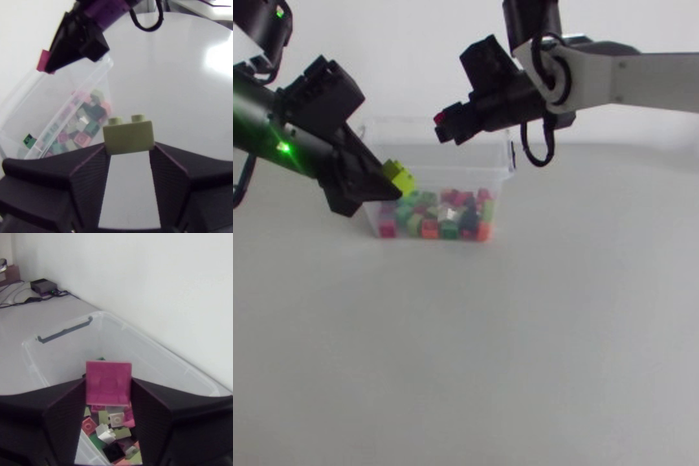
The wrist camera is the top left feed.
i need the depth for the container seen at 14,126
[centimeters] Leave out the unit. 26.4
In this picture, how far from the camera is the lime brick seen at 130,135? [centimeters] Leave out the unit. 9.6
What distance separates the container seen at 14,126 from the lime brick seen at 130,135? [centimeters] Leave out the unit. 32.2
